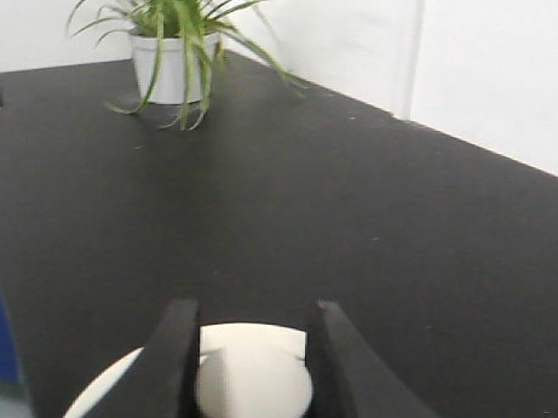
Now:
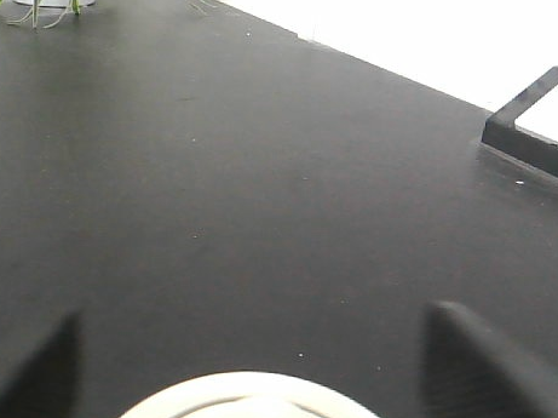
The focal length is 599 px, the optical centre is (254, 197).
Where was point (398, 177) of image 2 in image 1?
[543, 261]
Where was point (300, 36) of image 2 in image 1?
[396, 116]
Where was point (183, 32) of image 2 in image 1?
[300, 122]
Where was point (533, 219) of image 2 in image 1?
out of view
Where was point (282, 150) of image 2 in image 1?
[445, 243]
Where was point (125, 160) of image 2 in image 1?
[338, 262]
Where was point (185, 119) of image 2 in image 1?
[357, 218]
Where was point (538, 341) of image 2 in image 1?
out of view
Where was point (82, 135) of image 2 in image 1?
[294, 241]
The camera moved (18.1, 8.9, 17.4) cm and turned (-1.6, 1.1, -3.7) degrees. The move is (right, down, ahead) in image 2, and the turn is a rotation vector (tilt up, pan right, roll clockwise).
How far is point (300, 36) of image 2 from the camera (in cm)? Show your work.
Match in image 1: (396, 116)
Lens distortion: small
Corrected for the turn = (396, 116) rotated by (1.6, -1.1, 3.7) degrees = (390, 108)
Shift in x = 390 - 300 = 90 px
Pixels from centre = 390 - 254 = 136 px
Depth = (focal length × move right - pixels from centre × move ahead) / shift = (599 × 18.1 - 136 × 17.4) / 90 = (10841.9 - 2366.4) / 90 = 8475.5 / 90 = 94.2 cm
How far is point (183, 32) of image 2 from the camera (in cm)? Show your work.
Match in image 1: (300, 122)
Lens distortion: small
Corrected for the turn = (300, 122) rotated by (1.6, -1.1, 3.7) degrees = (294, 108)
Shift in x = 294 - 183 = 111 px
Pixels from centre = 294 - 254 = 40 px
Depth = (focal length × move right - pixels from centre × move ahead) / shift = (599 × 18.1 - 40 × 17.4) / 111 = (10841.9 - 696) / 111 = 10145.9 / 111 = 91.4 cm
